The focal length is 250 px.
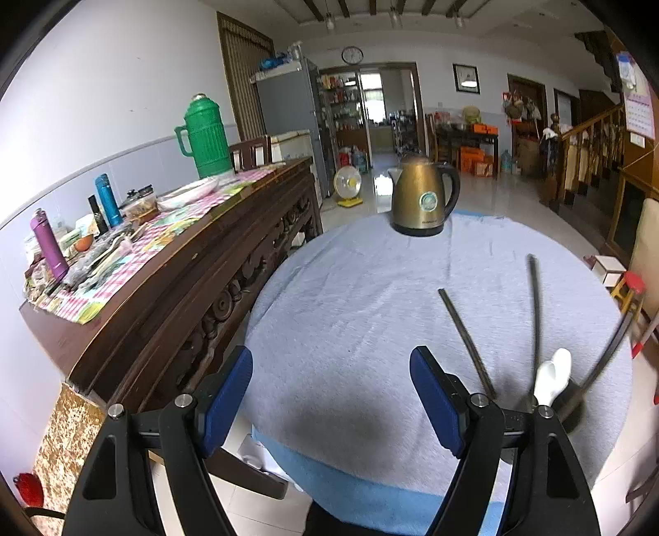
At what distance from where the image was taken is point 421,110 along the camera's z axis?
357.6cm

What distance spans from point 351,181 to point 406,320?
2.421 meters

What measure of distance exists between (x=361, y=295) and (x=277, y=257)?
11.25 inches

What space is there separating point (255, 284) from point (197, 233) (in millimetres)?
221

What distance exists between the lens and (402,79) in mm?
3423

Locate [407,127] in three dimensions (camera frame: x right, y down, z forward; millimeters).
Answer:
(1547, -3032, 4071)

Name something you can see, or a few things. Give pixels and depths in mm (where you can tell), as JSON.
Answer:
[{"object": "pale blue cloth", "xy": [350, 297], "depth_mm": 494}, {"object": "gold electric kettle", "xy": [422, 200], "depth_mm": 599}, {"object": "white ceramic spoon", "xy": [554, 377]}]

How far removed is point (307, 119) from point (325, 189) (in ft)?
2.937

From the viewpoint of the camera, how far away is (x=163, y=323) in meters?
0.293

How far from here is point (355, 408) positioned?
1.002 feet

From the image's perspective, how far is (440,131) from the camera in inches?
134.65

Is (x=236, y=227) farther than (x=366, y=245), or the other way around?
(x=366, y=245)

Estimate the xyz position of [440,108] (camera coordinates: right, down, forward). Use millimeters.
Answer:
(2022, -3165, 3440)

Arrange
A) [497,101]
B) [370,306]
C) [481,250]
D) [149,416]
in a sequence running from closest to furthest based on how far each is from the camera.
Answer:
[149,416] < [370,306] < [481,250] < [497,101]

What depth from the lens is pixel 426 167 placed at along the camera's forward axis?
1.894 feet

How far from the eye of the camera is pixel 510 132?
327.4cm

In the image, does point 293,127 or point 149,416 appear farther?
point 293,127

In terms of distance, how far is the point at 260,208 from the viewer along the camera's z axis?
1.843 feet
